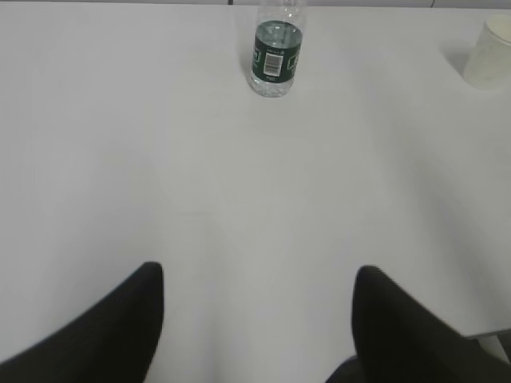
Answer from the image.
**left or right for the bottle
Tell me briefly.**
Right, judging by the image.

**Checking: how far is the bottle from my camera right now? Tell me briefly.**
About 45.3 centimeters from the camera.

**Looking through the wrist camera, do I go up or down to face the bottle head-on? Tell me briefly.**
Looks like up.

